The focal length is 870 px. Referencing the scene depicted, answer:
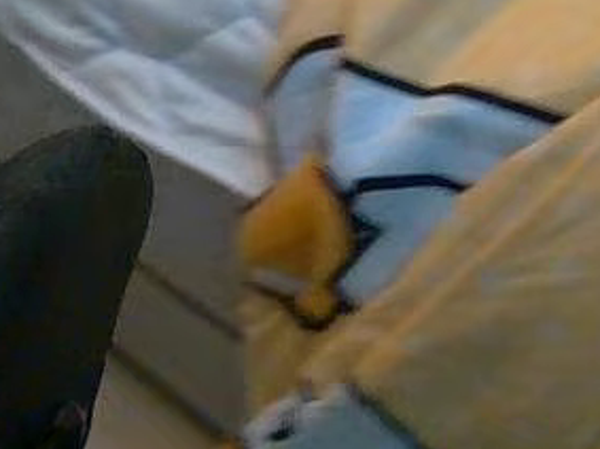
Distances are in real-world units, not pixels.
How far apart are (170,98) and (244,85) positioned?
0.06 metres

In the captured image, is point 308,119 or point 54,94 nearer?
point 308,119

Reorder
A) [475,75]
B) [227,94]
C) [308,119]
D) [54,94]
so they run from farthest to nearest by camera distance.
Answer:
[54,94] → [227,94] → [308,119] → [475,75]

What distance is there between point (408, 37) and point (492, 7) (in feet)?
0.12

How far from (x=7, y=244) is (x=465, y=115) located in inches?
10.98

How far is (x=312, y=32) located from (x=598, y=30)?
12.6 centimetres

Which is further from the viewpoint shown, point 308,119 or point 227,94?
point 227,94

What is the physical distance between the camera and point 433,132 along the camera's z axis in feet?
1.11

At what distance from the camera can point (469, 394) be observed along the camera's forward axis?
349 millimetres

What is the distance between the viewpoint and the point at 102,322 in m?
0.09

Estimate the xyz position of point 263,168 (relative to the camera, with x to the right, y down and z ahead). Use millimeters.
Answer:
(-18, -28, 437)

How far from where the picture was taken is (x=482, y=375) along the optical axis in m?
0.34

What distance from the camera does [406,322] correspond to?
0.35 meters

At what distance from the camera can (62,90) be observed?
0.57 m

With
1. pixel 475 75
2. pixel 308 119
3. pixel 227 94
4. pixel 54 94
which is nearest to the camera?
pixel 475 75

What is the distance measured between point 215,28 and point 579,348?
0.840ft

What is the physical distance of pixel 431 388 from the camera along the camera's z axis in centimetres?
35.3

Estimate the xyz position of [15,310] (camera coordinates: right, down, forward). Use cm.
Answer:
(-2.2, 0.7, 7.1)

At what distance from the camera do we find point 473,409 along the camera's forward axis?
353mm

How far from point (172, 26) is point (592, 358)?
0.29m

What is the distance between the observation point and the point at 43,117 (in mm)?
642

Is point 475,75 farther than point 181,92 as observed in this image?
No

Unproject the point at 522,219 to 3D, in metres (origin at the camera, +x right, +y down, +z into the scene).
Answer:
(0.082, -0.002, 0.318)
